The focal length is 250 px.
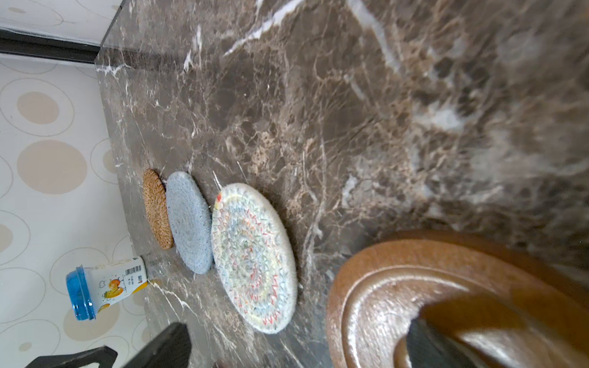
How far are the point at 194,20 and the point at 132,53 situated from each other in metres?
0.183

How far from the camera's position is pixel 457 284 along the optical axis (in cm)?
7.8

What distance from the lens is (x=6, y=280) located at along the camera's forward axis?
0.494 metres

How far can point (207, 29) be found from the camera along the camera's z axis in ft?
0.604

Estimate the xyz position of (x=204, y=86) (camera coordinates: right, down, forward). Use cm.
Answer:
(-7.2, -7.2, 20.2)

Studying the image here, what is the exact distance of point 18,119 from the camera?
1.617 ft

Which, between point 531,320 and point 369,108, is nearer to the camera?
point 531,320

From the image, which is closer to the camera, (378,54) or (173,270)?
(378,54)

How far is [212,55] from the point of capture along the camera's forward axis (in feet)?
0.606

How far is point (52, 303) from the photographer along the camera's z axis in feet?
1.779

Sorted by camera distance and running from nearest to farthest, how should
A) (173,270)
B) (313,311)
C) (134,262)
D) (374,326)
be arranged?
(374,326), (313,311), (173,270), (134,262)

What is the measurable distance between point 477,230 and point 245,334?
0.209 meters

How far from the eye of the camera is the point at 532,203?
0.231 ft

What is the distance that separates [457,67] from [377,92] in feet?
0.090

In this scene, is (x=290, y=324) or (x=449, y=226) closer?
(x=449, y=226)

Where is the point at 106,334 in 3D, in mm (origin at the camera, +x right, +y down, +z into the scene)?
(-465, 349, 613)

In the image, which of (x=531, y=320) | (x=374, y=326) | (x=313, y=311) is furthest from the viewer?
(x=313, y=311)

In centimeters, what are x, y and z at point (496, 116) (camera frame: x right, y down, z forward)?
(6.0, -1.9, 7.4)

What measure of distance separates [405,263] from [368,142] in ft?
0.155

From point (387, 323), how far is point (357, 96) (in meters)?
0.090

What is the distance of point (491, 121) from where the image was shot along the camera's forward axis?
2.95 inches

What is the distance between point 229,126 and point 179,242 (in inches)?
6.82

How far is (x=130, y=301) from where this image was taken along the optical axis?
0.643 m
